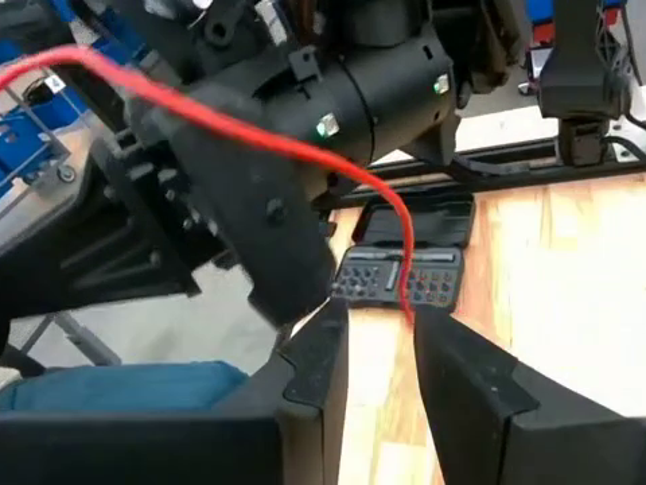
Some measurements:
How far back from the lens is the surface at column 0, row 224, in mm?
3006 millimeters.
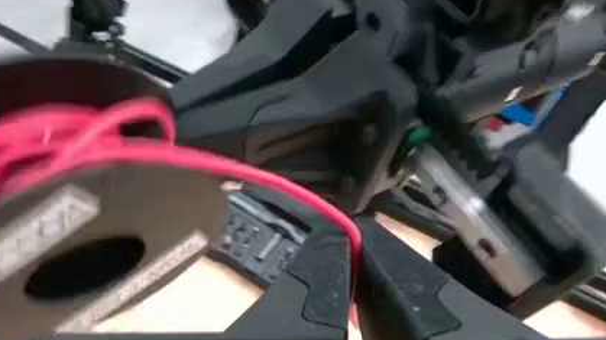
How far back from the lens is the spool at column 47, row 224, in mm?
88 millimeters.
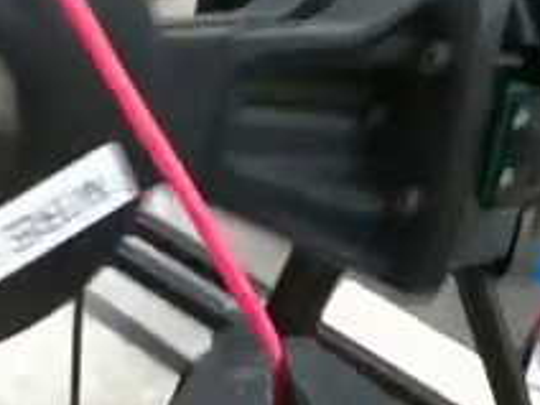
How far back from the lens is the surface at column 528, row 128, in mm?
139 millimeters.
